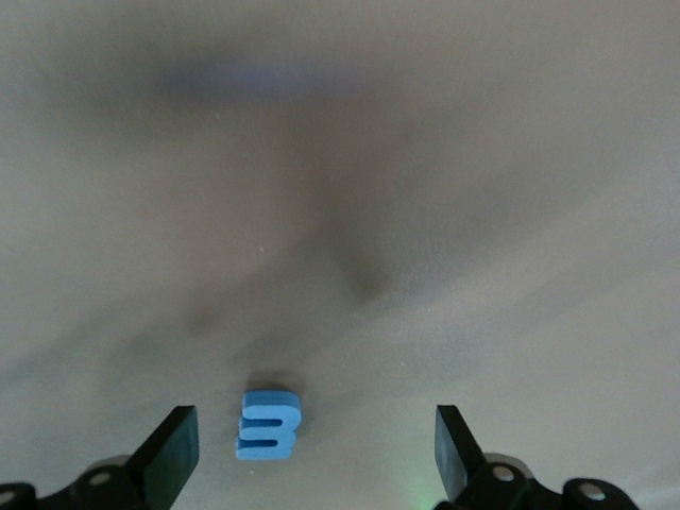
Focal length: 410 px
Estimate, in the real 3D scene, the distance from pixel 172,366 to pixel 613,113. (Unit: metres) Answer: Roughly 0.173 metres.
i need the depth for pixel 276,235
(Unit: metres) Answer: Roughly 0.130 metres from the viewpoint.
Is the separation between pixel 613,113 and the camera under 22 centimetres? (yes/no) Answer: yes
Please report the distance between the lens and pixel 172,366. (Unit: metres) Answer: The depth is 0.150 metres.
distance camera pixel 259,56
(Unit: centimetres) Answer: Maybe 10.3 centimetres.
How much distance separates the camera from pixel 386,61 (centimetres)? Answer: Maybe 10.9 centimetres.
